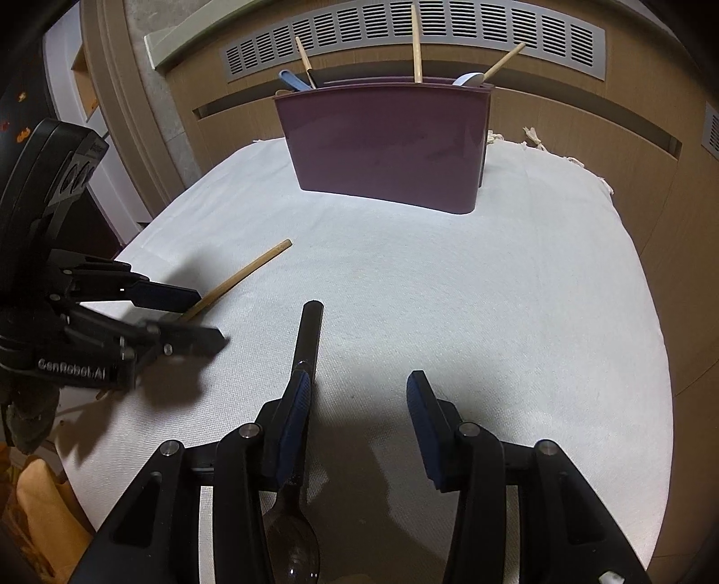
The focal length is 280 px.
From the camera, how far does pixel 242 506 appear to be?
45 mm

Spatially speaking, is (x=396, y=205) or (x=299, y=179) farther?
(x=299, y=179)

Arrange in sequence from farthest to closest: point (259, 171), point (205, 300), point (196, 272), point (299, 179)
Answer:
point (259, 171) → point (299, 179) → point (196, 272) → point (205, 300)

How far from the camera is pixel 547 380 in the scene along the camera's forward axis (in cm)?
11.4

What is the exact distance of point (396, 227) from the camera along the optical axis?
20.3 cm

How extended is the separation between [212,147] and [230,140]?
2.66 inches

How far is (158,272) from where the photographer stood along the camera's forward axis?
0.730 feet

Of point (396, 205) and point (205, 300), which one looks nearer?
point (205, 300)

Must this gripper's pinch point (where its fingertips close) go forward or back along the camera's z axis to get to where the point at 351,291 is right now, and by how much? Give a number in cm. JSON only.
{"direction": "forward", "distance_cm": 4.0}

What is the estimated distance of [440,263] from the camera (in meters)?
0.175

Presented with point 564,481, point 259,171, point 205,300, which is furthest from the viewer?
point 259,171

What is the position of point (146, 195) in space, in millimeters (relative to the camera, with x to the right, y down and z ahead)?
(-535, -278, 509)

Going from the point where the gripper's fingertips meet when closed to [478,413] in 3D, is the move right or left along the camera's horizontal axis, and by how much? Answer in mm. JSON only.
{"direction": "right", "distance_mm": 55}

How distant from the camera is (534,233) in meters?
0.182

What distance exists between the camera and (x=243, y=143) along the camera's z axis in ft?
1.508

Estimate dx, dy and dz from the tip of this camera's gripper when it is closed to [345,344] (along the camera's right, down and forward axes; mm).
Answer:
(-7, -16, 17)

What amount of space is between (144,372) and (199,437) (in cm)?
7.6

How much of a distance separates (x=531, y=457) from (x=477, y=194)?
0.224 metres

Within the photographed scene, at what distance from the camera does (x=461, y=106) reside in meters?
0.141

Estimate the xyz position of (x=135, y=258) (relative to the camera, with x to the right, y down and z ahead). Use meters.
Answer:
(-0.274, -0.058, 0.256)

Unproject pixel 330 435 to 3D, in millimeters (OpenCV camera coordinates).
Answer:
(-12, 60, 117)

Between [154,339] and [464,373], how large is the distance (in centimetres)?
15.6

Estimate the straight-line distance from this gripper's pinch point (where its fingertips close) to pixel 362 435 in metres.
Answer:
0.027

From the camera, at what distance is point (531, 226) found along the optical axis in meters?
0.188

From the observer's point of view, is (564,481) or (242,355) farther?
(242,355)

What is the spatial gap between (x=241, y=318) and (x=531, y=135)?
15.22 inches

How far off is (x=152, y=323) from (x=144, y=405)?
0.069m
